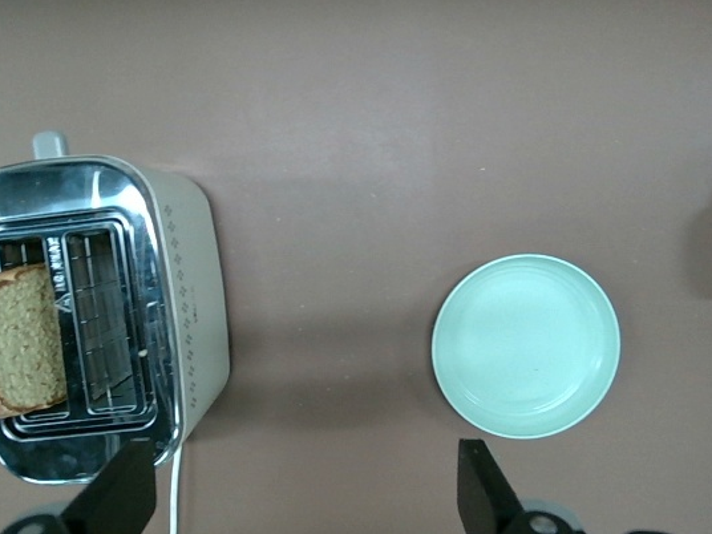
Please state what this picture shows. The picture shows a toaster holding a slice of bread and a pale green plate on a greyish-brown surface, with dark gripper parts at the bottom edge.
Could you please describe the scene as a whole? A toaster with a shiny metallic top and a pale patterned side stands at the left, with a slice of bread in one of its slots. A round, pale green plate lies empty to the right on a plain greyish-brown surface. Two dark gripper fingers extend into view from the bottom edge.
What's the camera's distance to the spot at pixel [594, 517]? 59.1 cm.
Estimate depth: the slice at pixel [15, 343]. 36.0 cm.
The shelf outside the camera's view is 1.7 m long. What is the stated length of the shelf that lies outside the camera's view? It is 1.7 m.
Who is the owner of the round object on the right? The photo does not reveal who owns it.
